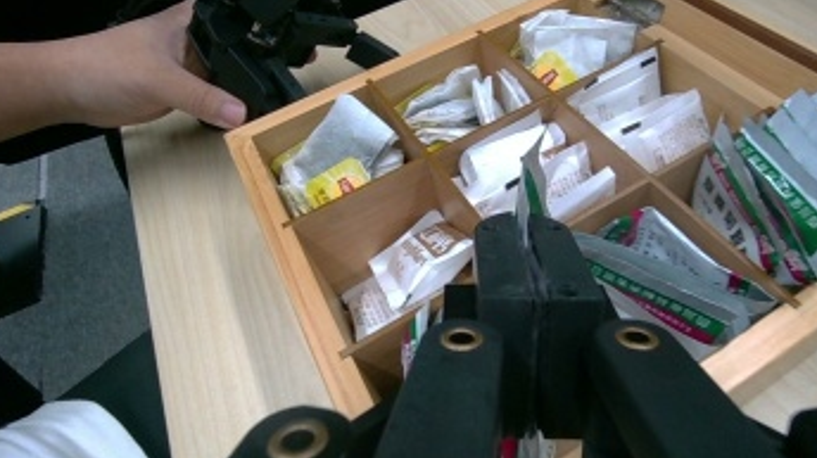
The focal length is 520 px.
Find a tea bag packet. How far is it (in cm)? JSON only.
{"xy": [428, 255], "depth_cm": 22.5}
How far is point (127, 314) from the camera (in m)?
1.08
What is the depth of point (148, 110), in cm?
31.8
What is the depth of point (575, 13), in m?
0.32
